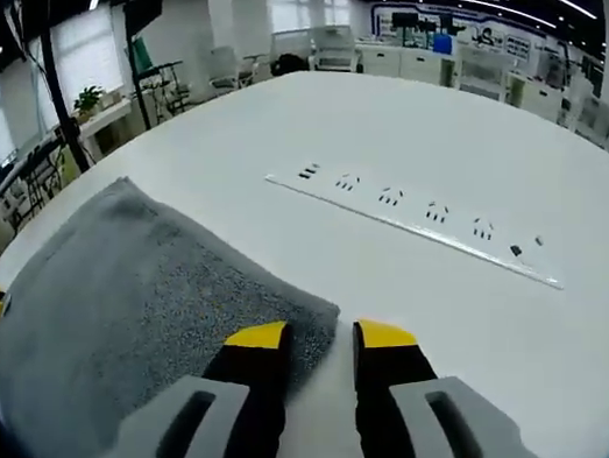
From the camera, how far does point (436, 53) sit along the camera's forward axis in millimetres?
1887

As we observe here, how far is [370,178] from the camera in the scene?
0.22m

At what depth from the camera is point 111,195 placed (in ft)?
0.87

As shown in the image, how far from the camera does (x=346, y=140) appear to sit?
0.29 m

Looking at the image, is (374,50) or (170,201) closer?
(170,201)

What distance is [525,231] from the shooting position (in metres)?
0.15

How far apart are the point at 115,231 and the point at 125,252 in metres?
0.05

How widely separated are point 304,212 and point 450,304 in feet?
0.42

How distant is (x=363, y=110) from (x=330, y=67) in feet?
7.60

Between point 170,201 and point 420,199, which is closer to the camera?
point 420,199

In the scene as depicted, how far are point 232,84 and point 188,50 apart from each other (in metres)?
2.10

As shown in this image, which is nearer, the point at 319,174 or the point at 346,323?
the point at 346,323

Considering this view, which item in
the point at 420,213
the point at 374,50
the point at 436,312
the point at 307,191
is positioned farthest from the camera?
the point at 374,50

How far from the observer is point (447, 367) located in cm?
9.8

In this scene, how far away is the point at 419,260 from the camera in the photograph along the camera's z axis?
150 mm

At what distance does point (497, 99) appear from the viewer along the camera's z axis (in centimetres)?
141.5

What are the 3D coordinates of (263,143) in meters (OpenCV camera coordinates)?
(-0.053, -0.109, 0.304)

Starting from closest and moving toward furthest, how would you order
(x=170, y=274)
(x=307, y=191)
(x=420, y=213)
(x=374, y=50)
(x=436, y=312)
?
1. (x=436, y=312)
2. (x=170, y=274)
3. (x=420, y=213)
4. (x=307, y=191)
5. (x=374, y=50)

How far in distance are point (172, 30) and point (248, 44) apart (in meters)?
1.56

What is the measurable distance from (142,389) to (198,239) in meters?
0.12

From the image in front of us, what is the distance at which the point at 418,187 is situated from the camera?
206mm

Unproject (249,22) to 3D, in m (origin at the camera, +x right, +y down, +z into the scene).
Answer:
(-0.966, -3.401, 2.970)

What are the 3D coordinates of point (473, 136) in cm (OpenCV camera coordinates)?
(24.7, -13.2, 28.1)
